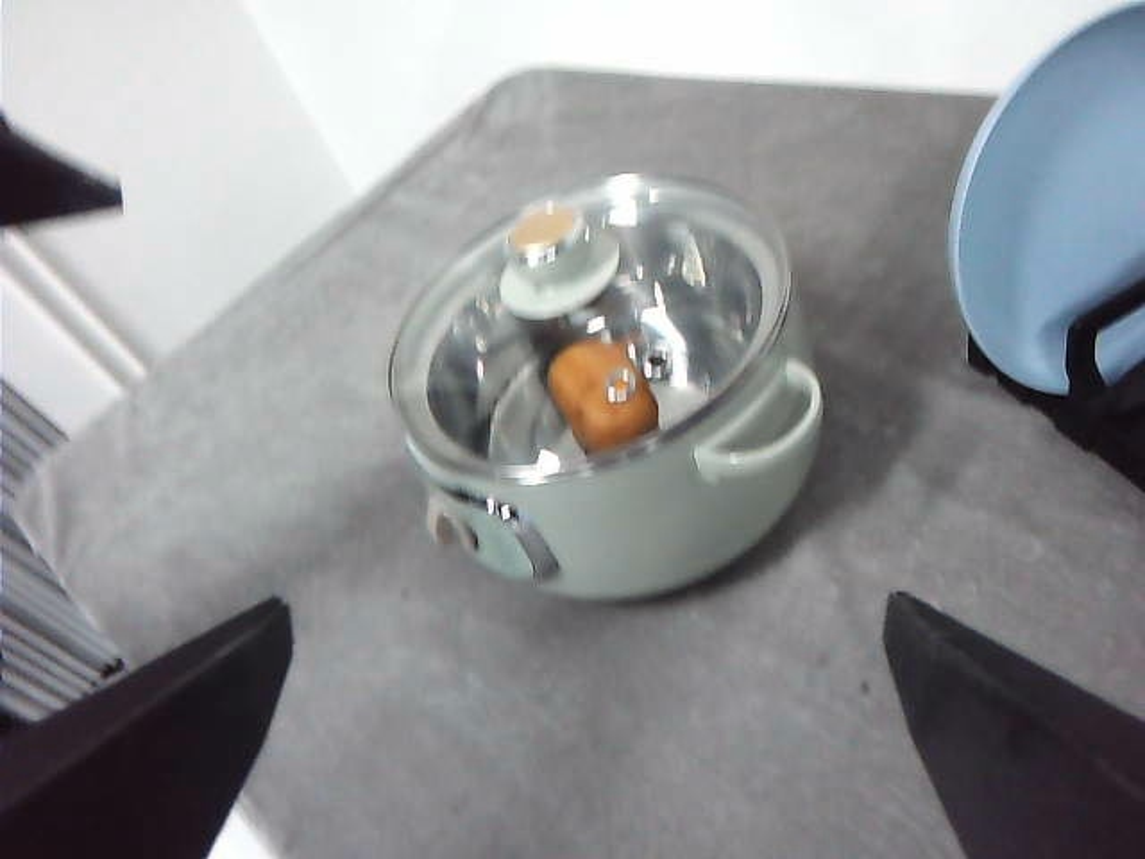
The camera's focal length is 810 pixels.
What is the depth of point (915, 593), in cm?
43.6
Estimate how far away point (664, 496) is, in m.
0.401
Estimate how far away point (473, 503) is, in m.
0.428
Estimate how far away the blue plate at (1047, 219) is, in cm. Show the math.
Real span ≈ 17.4 cm
Opposite edges: (1046, 58), (1046, 391)
Span in pixels = 391 - 58 = 333 px
Distance from the camera = focal length · real span / span in pixels = 810 · 17.4 / 333 = 42.3 cm
